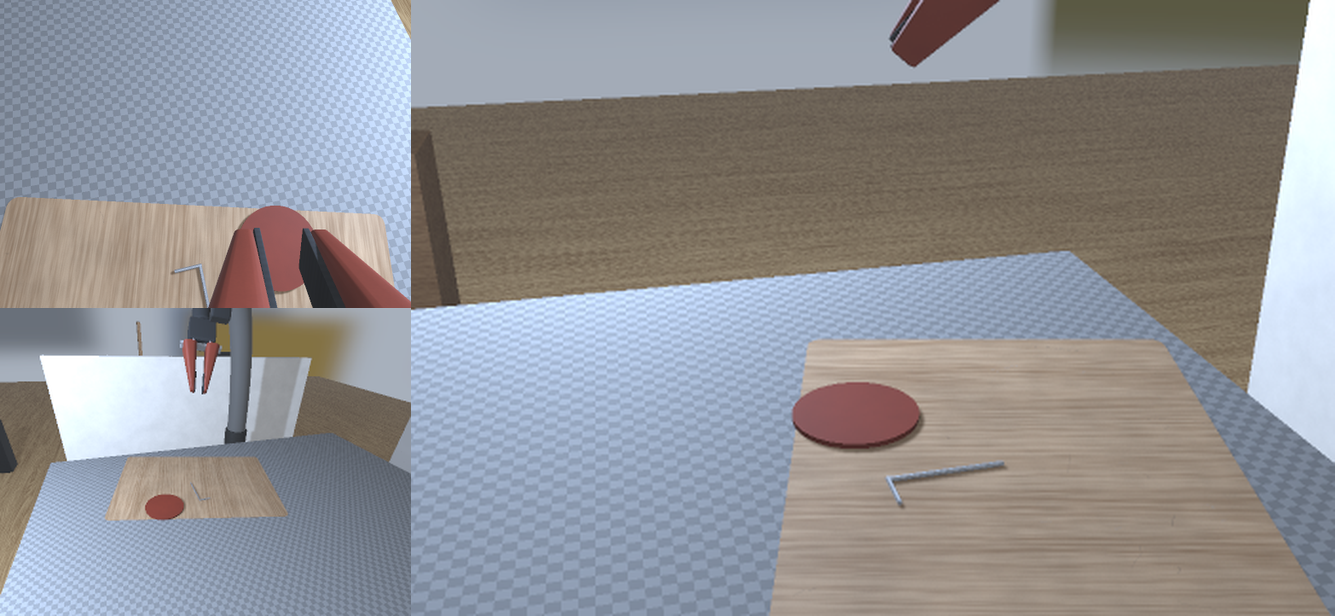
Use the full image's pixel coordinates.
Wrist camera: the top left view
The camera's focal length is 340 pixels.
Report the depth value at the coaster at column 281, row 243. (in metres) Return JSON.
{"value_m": 0.390}
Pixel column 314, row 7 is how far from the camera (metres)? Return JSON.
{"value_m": 0.521}
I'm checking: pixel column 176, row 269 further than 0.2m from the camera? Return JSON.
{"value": true}
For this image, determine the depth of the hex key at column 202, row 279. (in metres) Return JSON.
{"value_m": 0.372}
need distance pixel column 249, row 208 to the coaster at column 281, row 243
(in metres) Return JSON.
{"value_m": 0.052}
